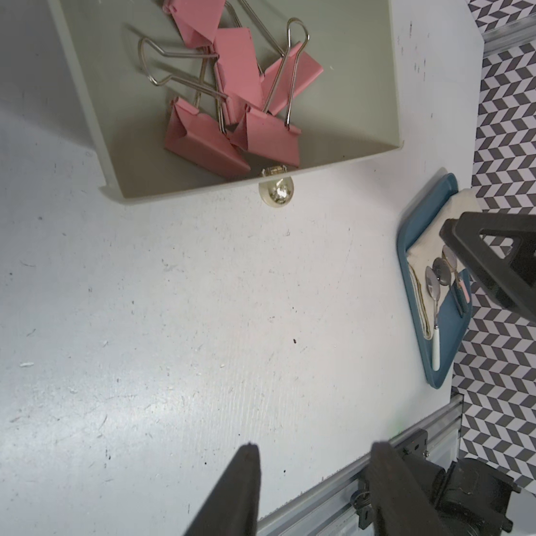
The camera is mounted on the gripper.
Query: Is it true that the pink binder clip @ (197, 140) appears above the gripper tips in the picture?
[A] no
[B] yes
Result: B
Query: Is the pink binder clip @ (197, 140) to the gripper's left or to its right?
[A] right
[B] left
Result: B
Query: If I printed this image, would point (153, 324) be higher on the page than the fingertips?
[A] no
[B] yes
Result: B
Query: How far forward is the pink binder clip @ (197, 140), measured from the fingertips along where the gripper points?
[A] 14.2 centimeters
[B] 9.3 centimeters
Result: A
